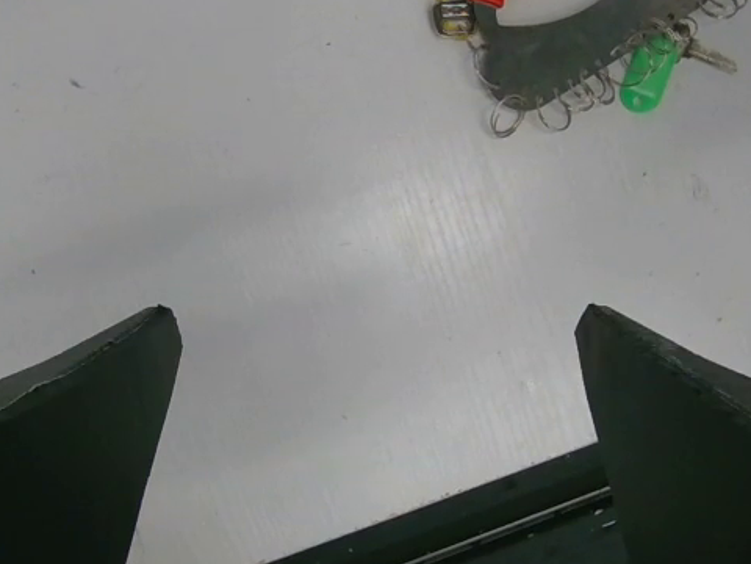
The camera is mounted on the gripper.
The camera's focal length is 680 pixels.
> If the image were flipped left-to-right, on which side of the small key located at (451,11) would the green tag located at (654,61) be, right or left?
left
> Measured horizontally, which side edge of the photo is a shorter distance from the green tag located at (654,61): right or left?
right
